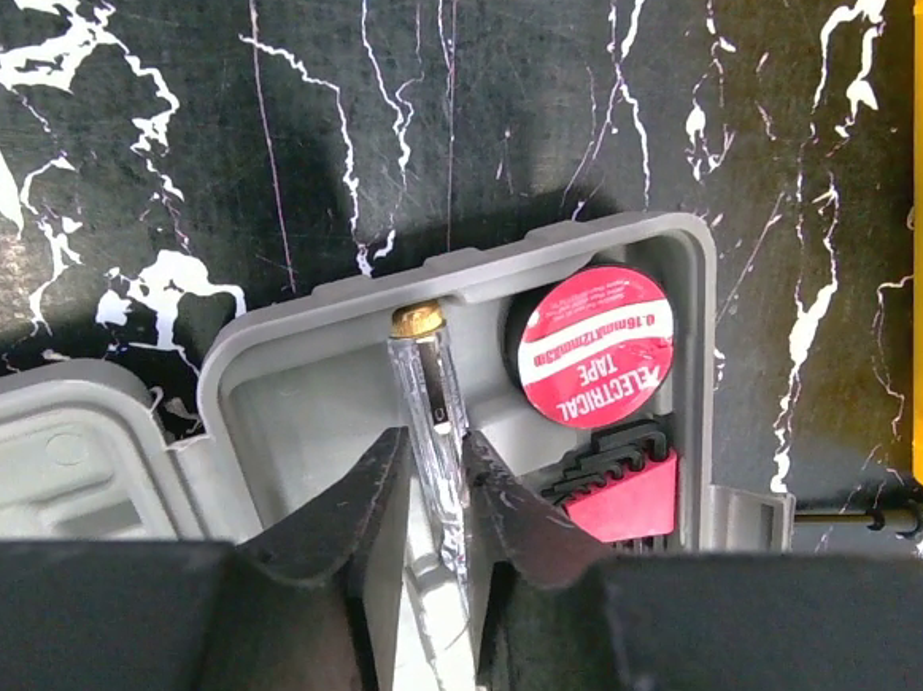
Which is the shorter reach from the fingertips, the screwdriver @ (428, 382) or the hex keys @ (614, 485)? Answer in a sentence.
Of the screwdriver @ (428, 382) and the hex keys @ (614, 485), the one closer to the gripper's fingertips is the screwdriver.

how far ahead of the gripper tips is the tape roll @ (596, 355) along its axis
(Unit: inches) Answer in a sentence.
For the fingertips to be even with the tape roll @ (596, 355), the arm must advance 0.7 inches.

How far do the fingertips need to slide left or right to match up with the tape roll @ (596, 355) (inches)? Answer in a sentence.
The lateral move that lines the hand up with the tape roll @ (596, 355) is 1.6 inches to the right.

